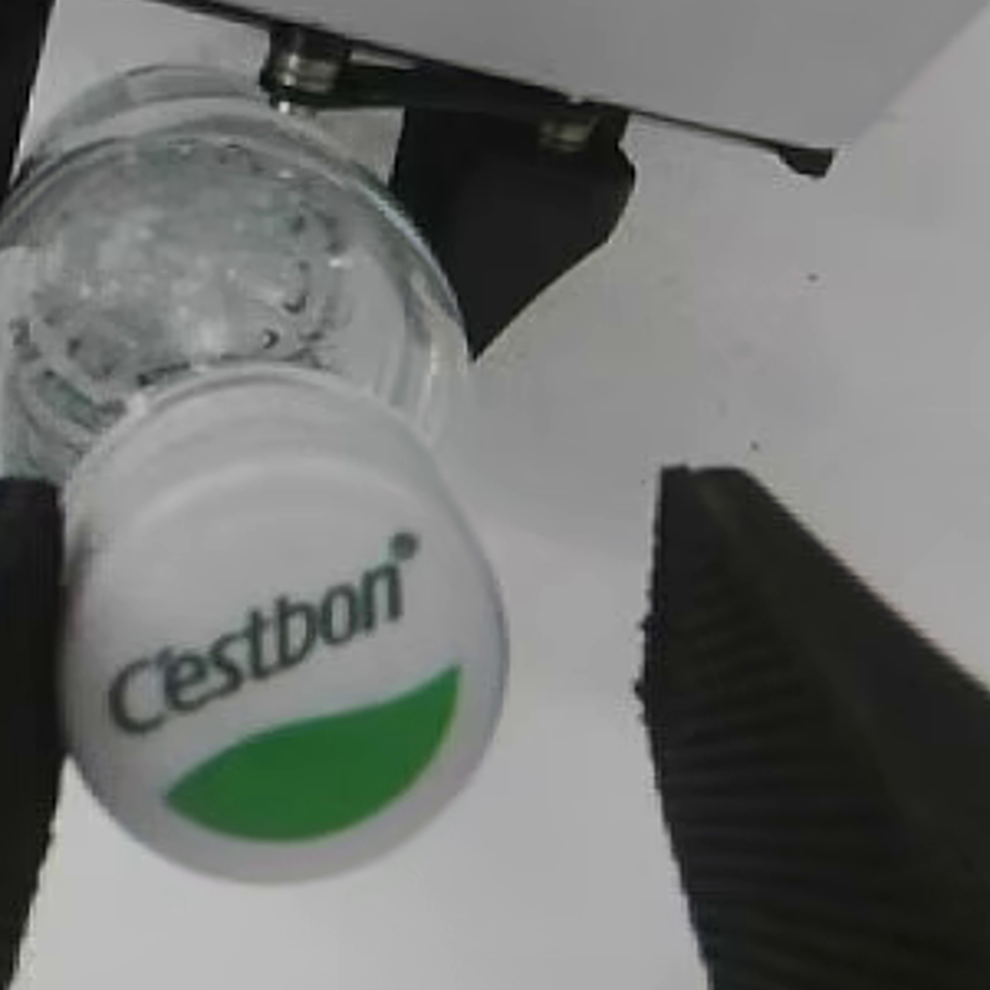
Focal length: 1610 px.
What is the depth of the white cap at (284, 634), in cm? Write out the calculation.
True size ≈ 4.0 cm
Endpoints: (284, 370), (284, 879)
Size in the image = 879 - 370 = 509 px
Distance = focal length * true size / size in the image = 1610 * 4.0 / 509 = 12.7 cm
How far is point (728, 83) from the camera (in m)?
0.147
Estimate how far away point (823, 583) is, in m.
0.099
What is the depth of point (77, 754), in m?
0.123
